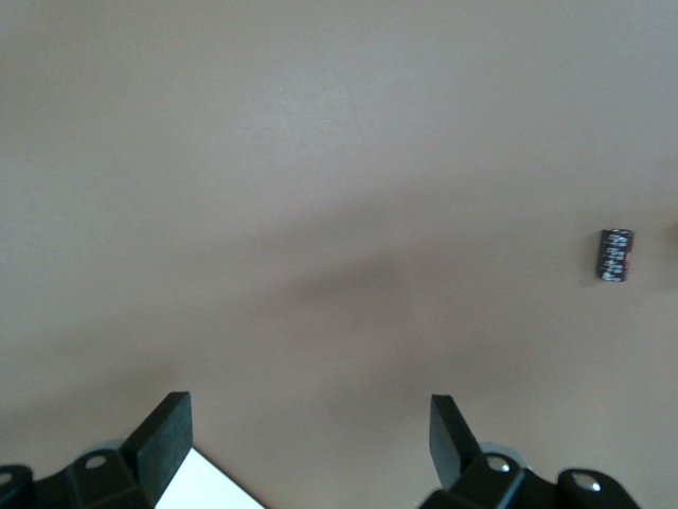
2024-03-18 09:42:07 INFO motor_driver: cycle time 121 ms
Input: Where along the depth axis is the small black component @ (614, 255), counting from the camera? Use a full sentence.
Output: The distance from the camera to the small black component @ (614, 255) is 48.5 cm.
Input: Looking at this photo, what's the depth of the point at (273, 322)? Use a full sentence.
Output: From the lens, the point at (273, 322) is about 52.3 cm away.
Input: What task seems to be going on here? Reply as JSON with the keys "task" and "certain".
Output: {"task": "possibly moving a gripper to pick up a small object", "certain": false}
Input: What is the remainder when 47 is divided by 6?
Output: 5
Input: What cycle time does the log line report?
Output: The log line reports a cycle time of 121 ms.
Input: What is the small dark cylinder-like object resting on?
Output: A plain beige-grey surface
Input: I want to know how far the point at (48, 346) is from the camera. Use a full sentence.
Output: Seen from the camera, the point at (48, 346) lies at a depth of 52.5 cm.
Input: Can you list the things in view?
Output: There are two black gripper fingers, a small dark object with pale markings, a plain beige-grey surface and a bright white patch at the bottom edge.
